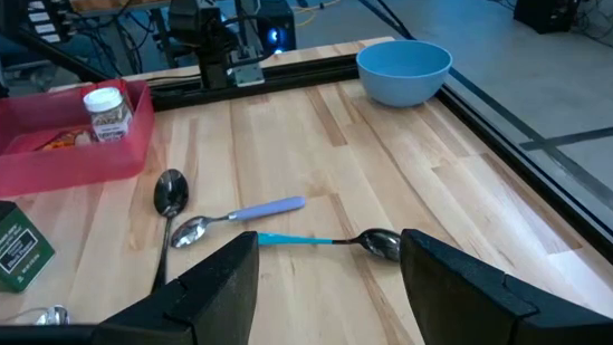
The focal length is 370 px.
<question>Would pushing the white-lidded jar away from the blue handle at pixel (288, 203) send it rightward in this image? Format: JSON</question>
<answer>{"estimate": "no"}</answer>
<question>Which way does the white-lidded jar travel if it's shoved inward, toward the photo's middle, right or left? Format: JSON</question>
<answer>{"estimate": "right"}</answer>
